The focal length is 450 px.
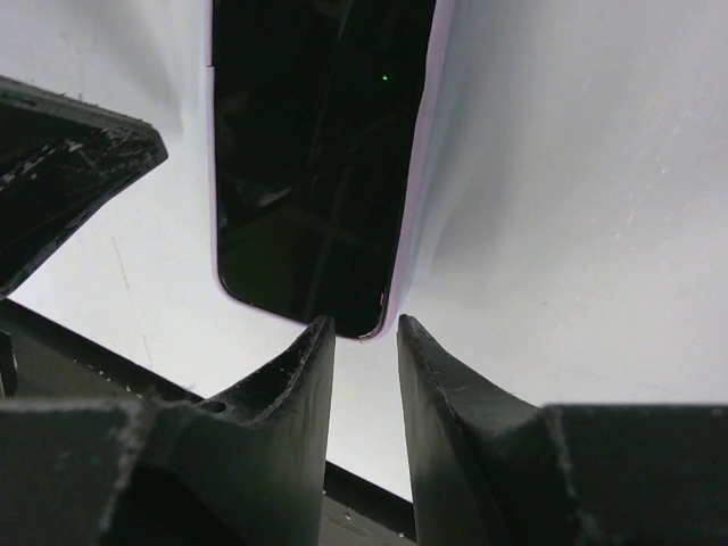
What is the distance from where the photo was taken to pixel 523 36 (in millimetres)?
123

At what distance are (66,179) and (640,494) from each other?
0.16m

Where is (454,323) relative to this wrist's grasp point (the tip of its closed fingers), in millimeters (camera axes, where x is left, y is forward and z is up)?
(-34, 17, -4)

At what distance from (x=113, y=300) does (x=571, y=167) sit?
21.6cm

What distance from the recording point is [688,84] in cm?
11.5

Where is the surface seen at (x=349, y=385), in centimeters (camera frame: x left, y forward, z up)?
(0.7, 19.6, -5.2)

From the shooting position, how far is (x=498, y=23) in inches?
4.89

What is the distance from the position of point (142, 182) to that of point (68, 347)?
12.7 centimetres

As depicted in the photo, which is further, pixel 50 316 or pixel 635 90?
pixel 50 316

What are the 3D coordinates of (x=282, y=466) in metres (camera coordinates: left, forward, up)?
(0.012, 0.063, -0.028)

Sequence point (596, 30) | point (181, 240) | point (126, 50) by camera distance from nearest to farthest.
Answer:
point (596, 30), point (126, 50), point (181, 240)

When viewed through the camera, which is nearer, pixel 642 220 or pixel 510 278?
pixel 642 220

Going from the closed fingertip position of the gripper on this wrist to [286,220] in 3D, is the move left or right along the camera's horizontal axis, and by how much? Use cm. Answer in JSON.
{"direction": "left", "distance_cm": 2.7}

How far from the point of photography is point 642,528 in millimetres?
30

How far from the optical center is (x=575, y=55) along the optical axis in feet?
0.40

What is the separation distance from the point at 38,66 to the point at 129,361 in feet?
0.47

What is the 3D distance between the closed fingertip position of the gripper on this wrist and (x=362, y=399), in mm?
63

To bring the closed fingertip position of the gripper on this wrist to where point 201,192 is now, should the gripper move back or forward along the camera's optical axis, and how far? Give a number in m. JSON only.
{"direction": "forward", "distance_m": 0.033}

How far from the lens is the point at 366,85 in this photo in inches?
5.24

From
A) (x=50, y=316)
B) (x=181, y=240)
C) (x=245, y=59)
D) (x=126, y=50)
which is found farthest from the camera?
(x=50, y=316)

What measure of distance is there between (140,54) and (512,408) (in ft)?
0.58

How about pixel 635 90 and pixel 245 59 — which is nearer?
pixel 635 90

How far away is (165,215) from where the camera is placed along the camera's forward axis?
0.19 metres

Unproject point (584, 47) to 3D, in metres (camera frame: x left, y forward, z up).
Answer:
(-0.059, 0.120, 0.059)

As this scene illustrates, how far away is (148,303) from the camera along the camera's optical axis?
219 mm

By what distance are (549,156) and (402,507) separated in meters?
0.18

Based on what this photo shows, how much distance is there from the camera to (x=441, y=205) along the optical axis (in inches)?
5.90
